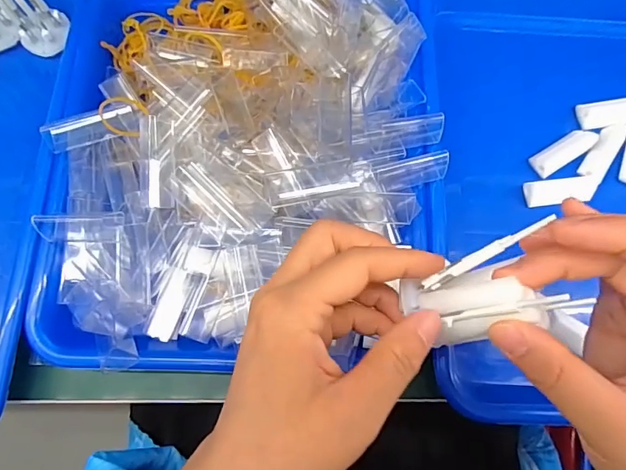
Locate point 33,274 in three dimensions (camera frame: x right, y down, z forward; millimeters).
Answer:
(-174, 24, 270)

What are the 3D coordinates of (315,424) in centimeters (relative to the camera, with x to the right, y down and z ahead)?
(0.1, 7.0, 16.6)

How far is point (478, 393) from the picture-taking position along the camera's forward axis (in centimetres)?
27.4

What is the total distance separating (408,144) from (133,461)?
0.258m

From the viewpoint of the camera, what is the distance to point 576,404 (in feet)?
0.572

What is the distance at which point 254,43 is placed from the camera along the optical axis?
325 millimetres

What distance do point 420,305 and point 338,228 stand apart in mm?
52

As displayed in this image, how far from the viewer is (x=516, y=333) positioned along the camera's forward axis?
183 mm

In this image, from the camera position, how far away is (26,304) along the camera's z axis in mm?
264

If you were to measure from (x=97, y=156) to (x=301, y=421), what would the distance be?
0.215 metres

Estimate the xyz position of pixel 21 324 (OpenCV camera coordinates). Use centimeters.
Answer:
(-17.5, 5.3, 26.0)

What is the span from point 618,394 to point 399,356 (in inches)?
3.17

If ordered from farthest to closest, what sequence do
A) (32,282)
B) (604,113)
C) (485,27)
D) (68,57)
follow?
(485,27), (604,113), (68,57), (32,282)

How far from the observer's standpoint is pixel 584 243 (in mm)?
166

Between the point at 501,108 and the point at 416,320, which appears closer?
the point at 416,320

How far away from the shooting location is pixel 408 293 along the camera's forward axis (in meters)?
0.212

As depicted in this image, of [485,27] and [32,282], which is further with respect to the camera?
[485,27]

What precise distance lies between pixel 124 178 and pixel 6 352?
0.123m

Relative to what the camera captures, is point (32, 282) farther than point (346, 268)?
Yes

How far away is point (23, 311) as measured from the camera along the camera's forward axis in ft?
0.858

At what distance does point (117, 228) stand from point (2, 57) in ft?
0.621

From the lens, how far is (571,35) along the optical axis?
0.387 meters

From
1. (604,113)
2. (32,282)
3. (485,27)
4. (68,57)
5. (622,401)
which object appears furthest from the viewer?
(485,27)
